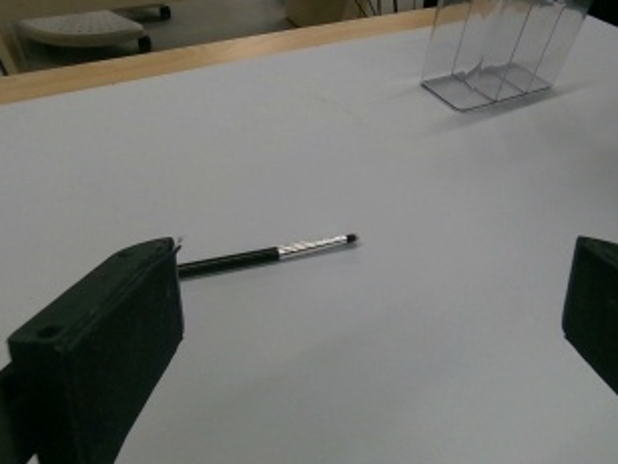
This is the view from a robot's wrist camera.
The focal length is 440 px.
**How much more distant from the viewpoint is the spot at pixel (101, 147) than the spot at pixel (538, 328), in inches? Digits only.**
3.6

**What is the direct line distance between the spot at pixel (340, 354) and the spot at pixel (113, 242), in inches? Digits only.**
5.7

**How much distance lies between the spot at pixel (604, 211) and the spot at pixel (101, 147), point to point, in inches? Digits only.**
14.0

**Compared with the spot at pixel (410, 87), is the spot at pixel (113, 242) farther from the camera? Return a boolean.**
false

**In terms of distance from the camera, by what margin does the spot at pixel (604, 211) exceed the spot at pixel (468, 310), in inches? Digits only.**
2.3

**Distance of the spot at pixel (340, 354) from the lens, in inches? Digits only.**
8.2

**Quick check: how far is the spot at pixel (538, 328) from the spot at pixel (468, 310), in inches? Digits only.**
1.5

